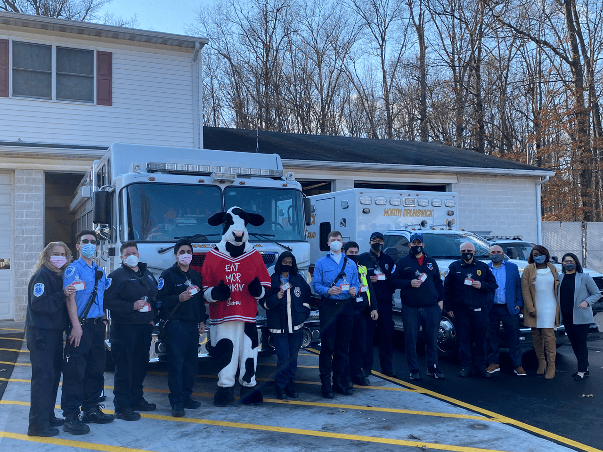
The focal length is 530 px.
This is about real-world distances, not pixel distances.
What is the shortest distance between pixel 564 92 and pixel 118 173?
86.6 ft

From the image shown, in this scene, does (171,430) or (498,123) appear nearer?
(171,430)

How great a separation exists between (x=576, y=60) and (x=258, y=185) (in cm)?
2383

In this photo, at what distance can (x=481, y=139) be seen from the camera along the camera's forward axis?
30.4 meters

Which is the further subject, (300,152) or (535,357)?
(300,152)

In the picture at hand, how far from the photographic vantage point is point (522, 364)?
26.7 feet

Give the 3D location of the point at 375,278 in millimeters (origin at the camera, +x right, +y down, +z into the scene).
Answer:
(1013, 717, 7262)

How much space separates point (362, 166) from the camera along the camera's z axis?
15336 millimetres

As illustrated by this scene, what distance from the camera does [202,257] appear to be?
21.2 feet

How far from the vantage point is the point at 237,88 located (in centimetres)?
3045

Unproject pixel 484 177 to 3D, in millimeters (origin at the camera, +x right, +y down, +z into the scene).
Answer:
(5930, -1576, 17188)

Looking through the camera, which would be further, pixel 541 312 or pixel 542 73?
pixel 542 73

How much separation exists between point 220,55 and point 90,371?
2763 centimetres

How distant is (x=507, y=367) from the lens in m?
8.00

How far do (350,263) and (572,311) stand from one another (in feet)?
10.3

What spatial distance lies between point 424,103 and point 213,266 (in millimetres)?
27776

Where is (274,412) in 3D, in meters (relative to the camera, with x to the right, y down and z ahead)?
(-0.29, 2.05, 5.84)

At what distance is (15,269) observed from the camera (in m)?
12.2

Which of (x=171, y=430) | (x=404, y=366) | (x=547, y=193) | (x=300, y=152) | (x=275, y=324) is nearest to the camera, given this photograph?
(x=171, y=430)

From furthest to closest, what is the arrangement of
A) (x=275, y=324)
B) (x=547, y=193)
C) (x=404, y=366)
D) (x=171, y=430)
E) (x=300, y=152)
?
1. (x=547, y=193)
2. (x=300, y=152)
3. (x=404, y=366)
4. (x=275, y=324)
5. (x=171, y=430)

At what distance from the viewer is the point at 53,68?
13.0 metres

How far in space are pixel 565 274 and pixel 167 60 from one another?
11.1 metres

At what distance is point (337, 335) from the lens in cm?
656
